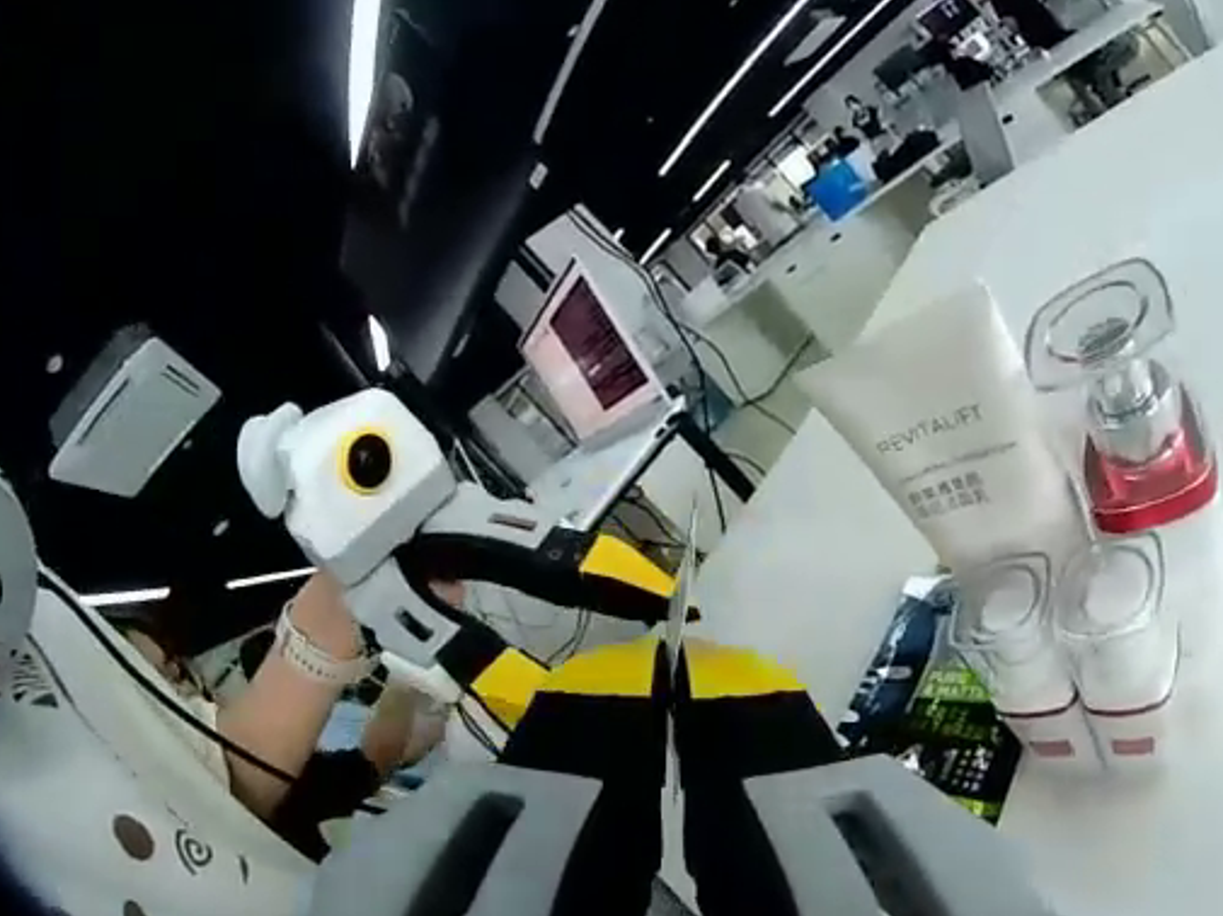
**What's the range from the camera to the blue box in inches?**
96.3 in

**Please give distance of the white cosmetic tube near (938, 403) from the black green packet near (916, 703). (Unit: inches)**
7.4 in

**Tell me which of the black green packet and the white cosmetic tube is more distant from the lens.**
the black green packet

